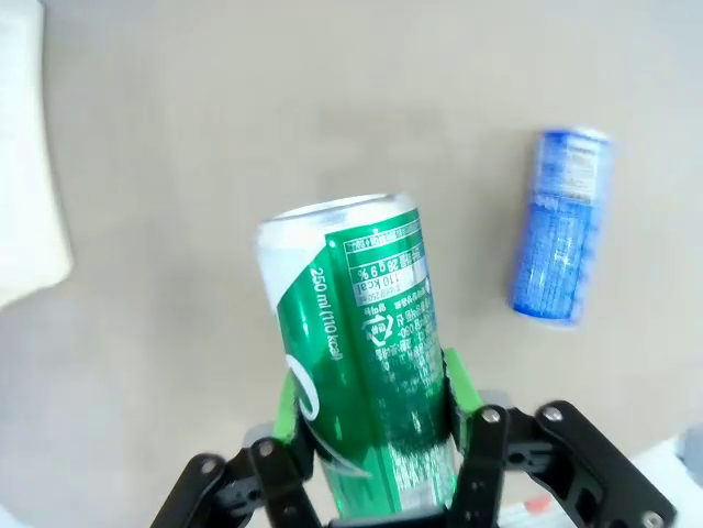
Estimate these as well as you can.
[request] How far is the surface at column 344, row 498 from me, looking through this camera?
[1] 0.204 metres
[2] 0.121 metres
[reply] 2
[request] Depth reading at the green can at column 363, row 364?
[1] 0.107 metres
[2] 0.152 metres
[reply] 1
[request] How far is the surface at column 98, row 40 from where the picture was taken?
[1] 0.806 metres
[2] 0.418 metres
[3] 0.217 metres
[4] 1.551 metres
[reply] 3
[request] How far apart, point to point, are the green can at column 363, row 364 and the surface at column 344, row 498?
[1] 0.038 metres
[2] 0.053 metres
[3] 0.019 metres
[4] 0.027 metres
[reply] 2
